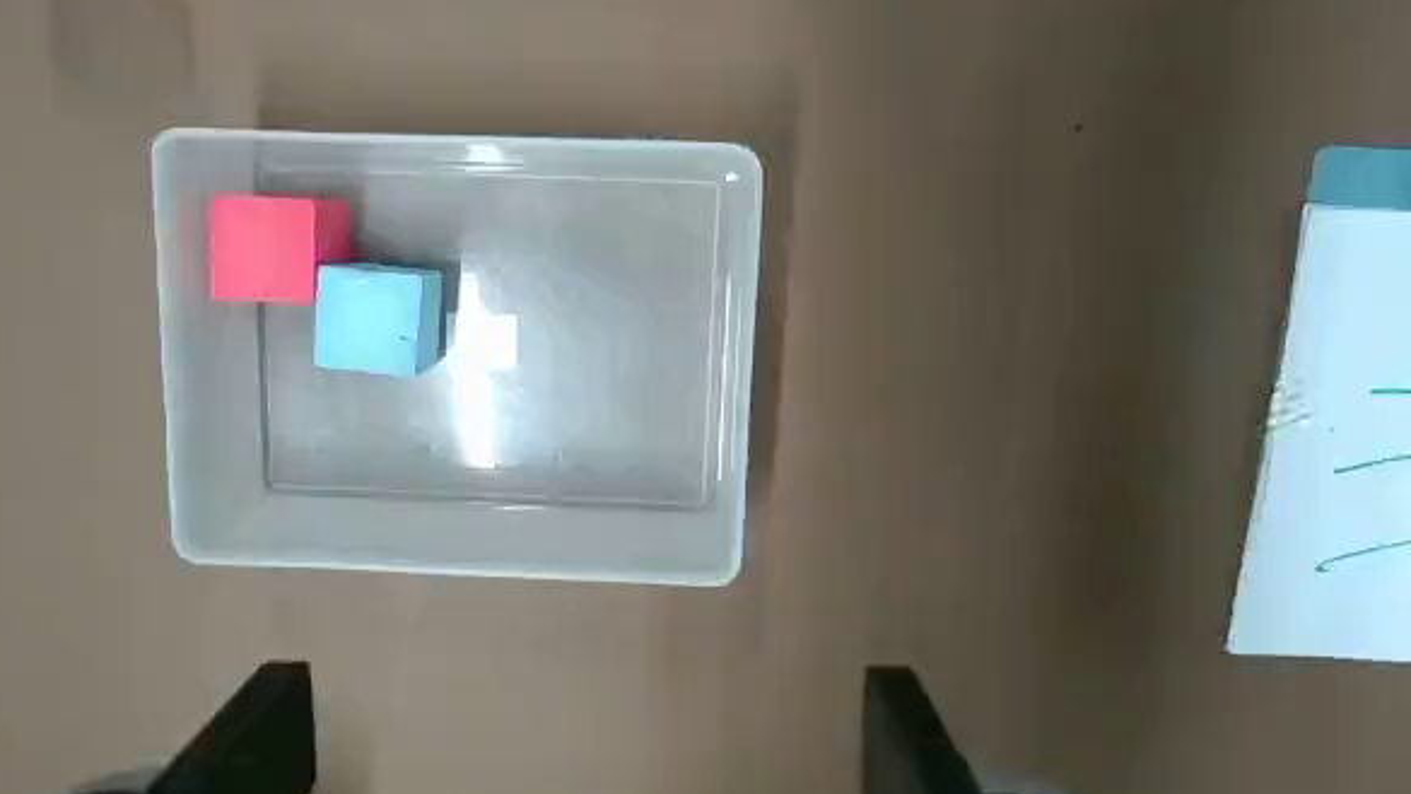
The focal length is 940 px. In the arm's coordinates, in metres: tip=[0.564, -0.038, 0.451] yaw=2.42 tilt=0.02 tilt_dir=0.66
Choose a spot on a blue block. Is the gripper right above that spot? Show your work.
Blue block: pixel (379, 314)
Going straight down, the gripper lands at: (644, 356)
Error right in the picture: about -0.152 m
Error up in the picture: about 0.032 m
Picture right, in the arm's axes = (cos(yaw), sin(yaw)) = (cos(2.42), sin(2.42)) = (-0.751, 0.661)
Picture up, in the arm's axes = (-sin(yaw), cos(yaw)) = (-0.661, -0.751)
Move = error right * picture right + error up * picture up = -0.152 * (-0.751, 0.661) + 0.032 * (-0.661, -0.751) = (0.093, -0.125) m
Target = tip + move = (0.564, -0.038) + (0.093, -0.125) = (0.657, -0.163) m
Length of the move = sqrt(0.093^2 + (-0.125)^2) = 0.156 m
Lined up (within 0.02 m)? 0.156 >= 0.02, so no
